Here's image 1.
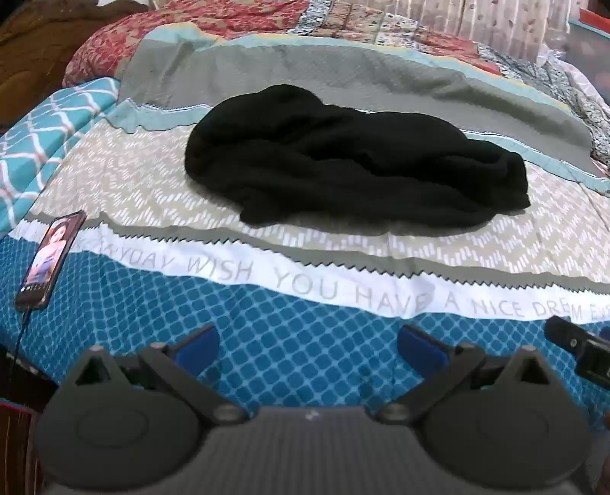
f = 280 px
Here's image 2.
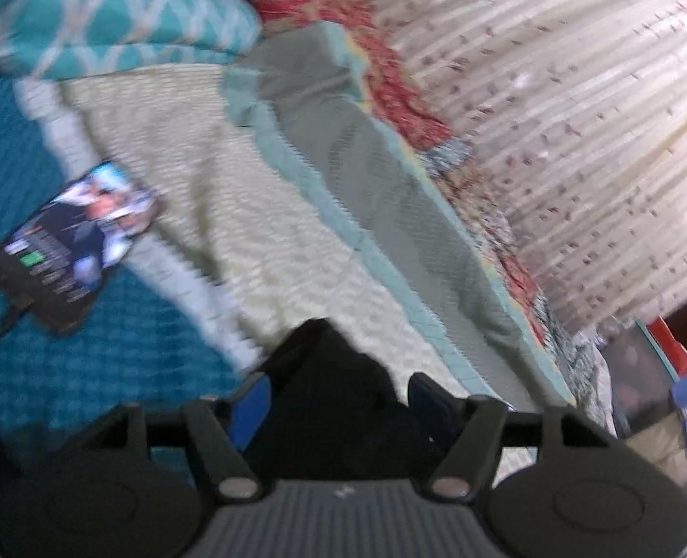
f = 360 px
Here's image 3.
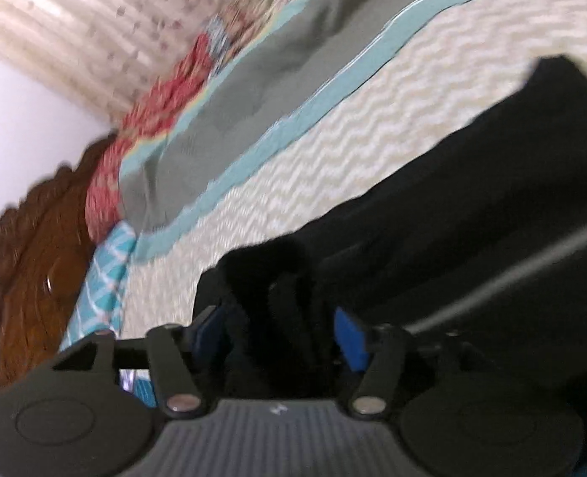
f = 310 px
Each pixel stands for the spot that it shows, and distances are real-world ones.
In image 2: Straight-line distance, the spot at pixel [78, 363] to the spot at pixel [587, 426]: 21.8 centimetres.
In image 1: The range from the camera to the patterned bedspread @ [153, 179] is 33.5 centimetres.
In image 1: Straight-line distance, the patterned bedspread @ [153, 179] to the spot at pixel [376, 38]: 76.6 centimetres.
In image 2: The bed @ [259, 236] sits 34.6 centimetres from the camera.
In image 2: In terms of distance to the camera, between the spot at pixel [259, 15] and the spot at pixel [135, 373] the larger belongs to the spot at pixel [259, 15].
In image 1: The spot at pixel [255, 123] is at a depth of 27.4 centimetres.
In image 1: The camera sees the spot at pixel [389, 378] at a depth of 18.4 centimetres.
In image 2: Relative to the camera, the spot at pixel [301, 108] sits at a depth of 60.5 centimetres.
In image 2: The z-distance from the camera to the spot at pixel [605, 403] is 104.3 centimetres.
